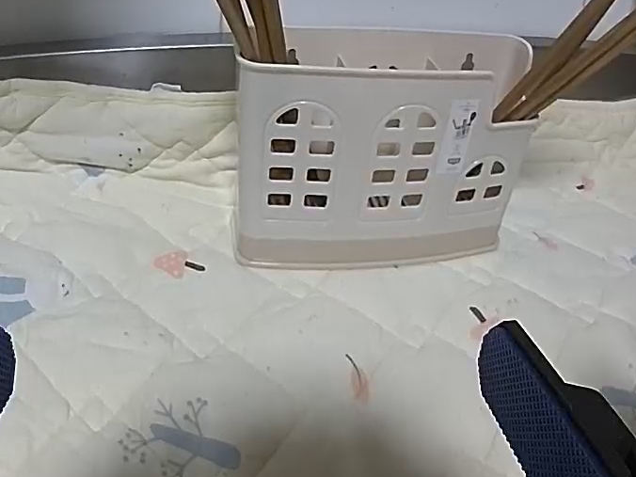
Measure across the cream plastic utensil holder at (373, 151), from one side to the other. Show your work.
Physical span ≈ 15.4 cm
Edge pixels: (384, 265), (388, 31)
Apparent span = √((388 − 384)² + (265 − 31)²) = 234 px
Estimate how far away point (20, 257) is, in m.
0.357
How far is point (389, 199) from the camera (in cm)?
35.2
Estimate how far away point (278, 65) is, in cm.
30.4
